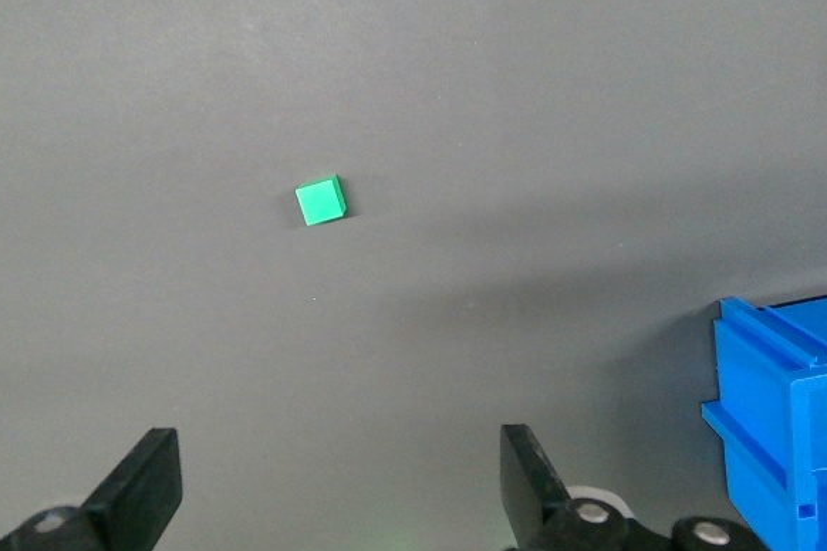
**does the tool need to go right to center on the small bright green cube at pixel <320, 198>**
No

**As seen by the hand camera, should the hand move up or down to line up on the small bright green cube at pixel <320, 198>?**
up

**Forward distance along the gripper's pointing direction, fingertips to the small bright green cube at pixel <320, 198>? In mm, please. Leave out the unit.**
371

